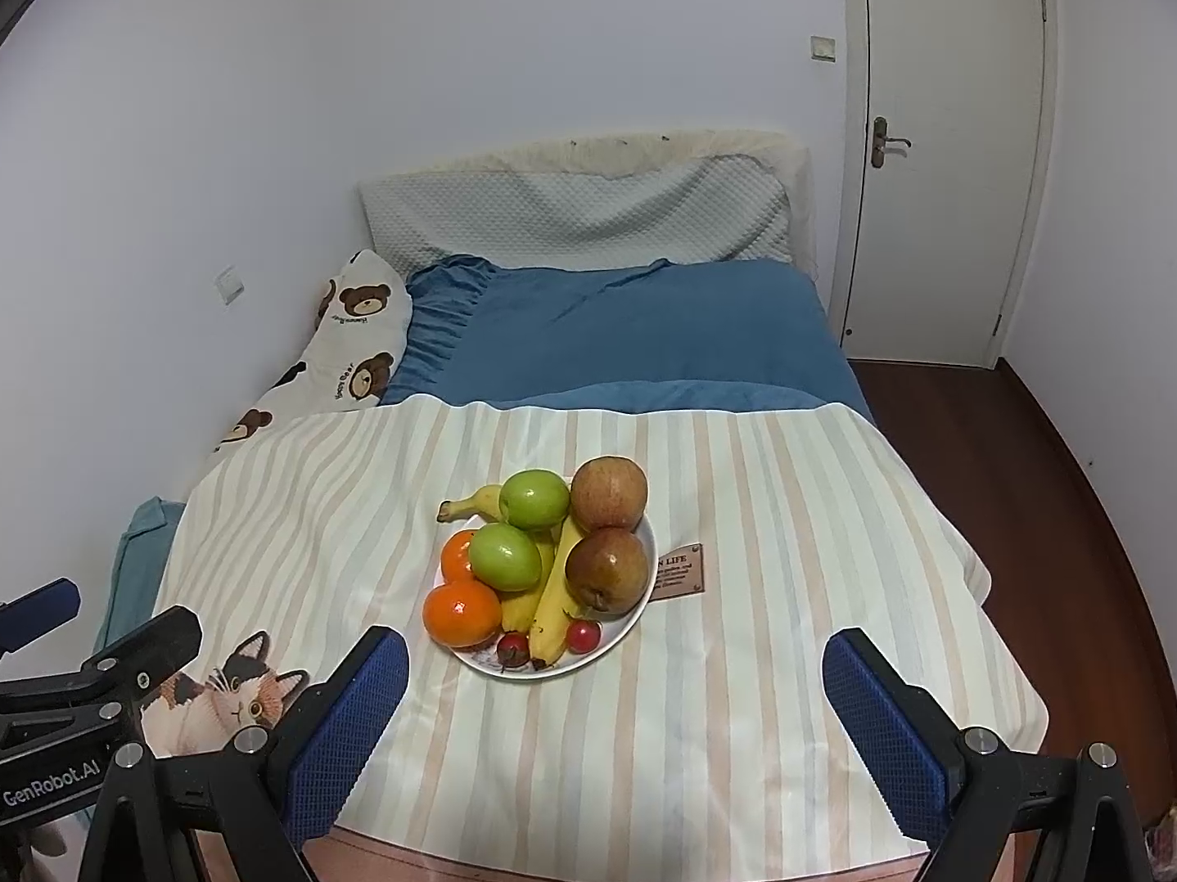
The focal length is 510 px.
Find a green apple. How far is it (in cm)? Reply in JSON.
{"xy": [501, 553], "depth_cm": 37.3}
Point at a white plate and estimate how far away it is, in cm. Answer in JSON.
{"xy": [483, 660], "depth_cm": 37.1}
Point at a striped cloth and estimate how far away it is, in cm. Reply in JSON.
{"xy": [696, 756], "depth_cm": 28.8}
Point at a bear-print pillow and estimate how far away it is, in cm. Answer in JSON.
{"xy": [351, 357], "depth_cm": 119.8}
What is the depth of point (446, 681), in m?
0.37
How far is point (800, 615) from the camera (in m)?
0.34
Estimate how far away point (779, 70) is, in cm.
110.4
